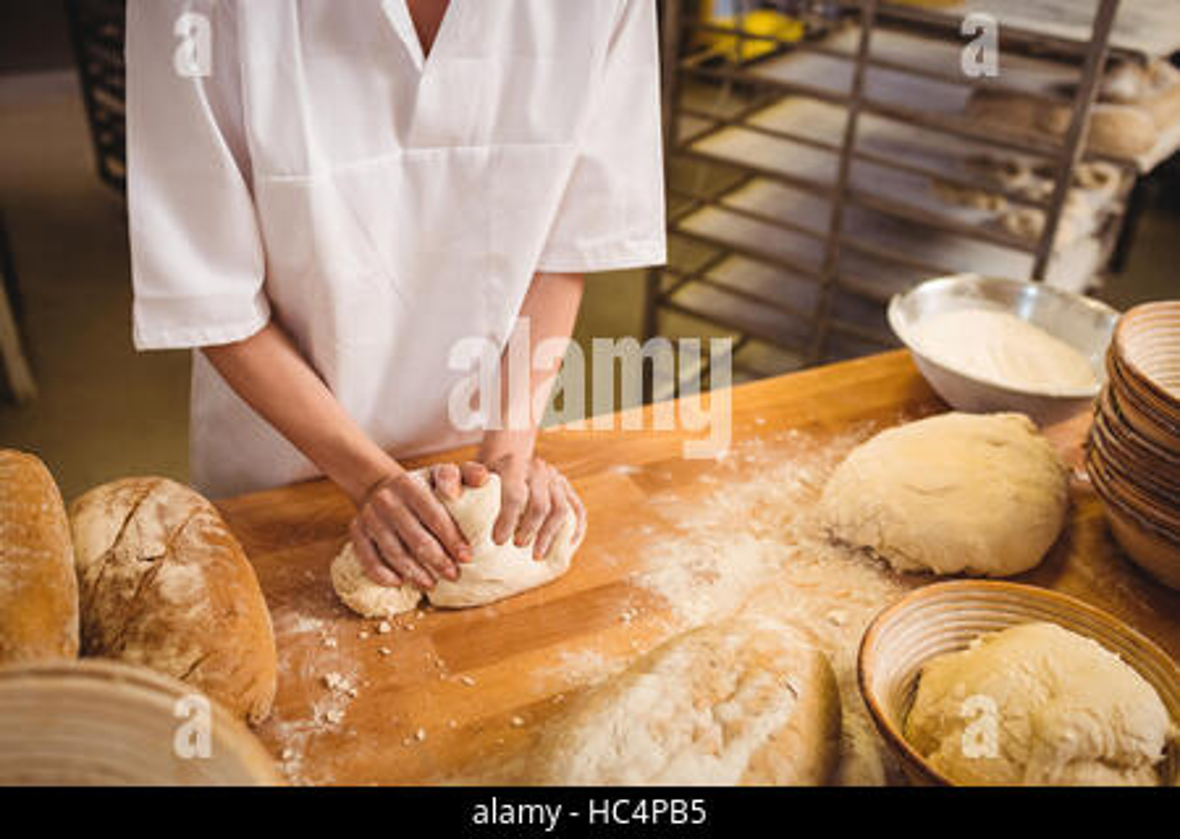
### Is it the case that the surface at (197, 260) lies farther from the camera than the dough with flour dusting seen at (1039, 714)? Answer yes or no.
Yes.

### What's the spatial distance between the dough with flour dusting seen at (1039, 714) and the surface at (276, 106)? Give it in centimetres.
74.7 cm.

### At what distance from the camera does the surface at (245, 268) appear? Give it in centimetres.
110.9 cm.

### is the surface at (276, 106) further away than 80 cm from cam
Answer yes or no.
Yes.

